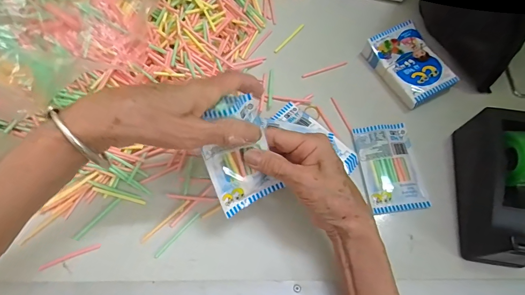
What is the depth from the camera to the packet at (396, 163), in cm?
38.0
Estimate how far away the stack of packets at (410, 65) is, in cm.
42.4
